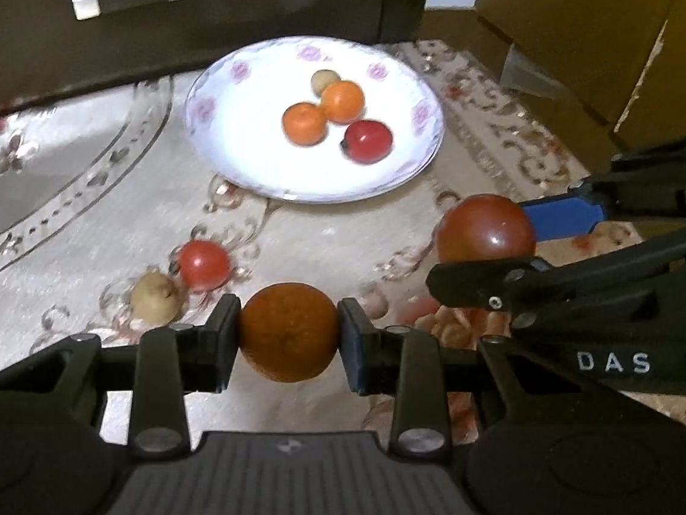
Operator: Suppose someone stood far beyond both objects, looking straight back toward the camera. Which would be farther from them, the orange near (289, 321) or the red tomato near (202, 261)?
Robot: the orange
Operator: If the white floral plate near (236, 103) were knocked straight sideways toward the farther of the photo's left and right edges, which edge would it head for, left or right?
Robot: right
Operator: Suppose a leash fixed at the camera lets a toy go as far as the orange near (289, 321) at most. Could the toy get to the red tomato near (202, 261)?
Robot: no
